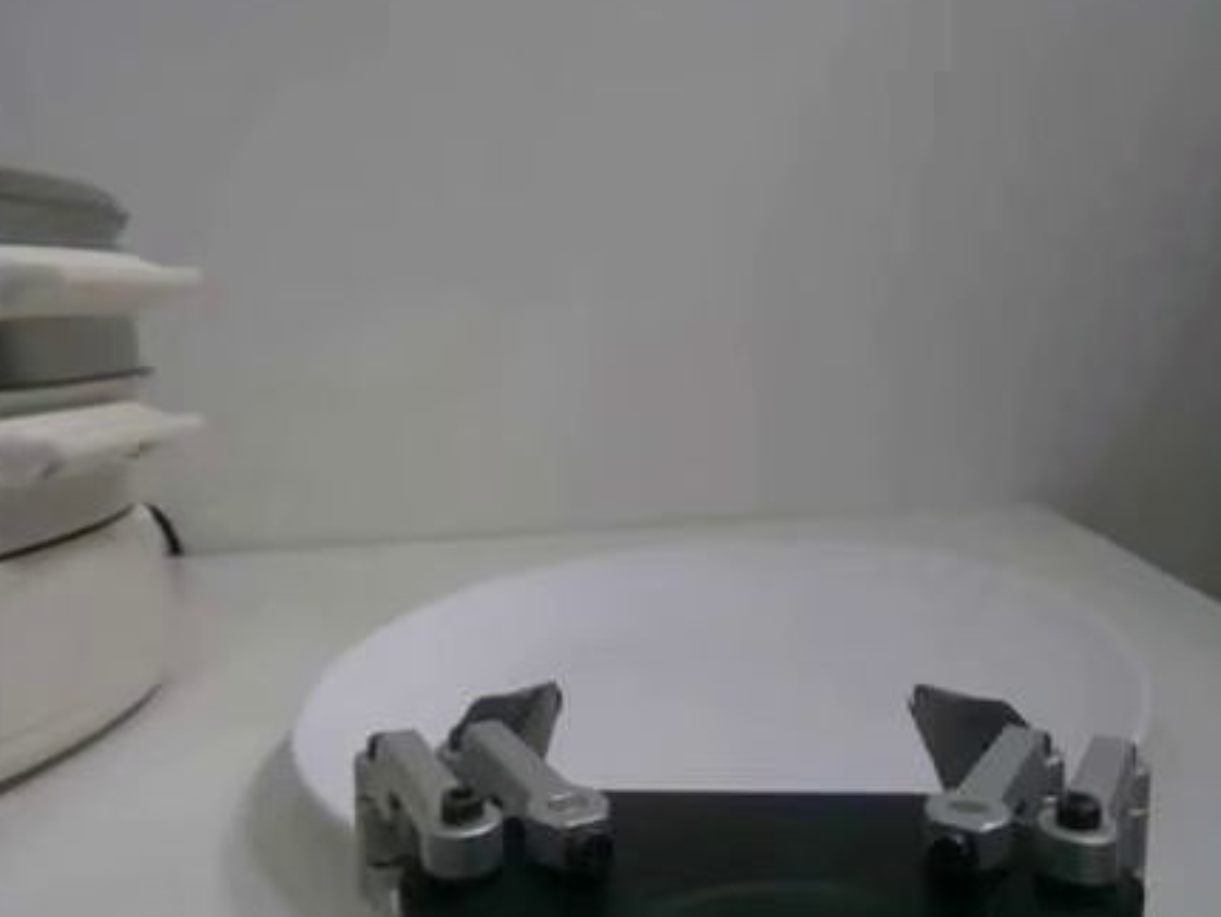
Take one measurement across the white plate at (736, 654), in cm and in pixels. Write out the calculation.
Real size ≈ 31.4 cm
Edge pixels: (313, 694), (1129, 650)
Apparent size = sqrt((1129 - 313)^2 + (694 - 650)^2) = 817 px
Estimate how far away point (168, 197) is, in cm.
65.5
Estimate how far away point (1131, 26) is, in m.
0.70
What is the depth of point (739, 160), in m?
0.68
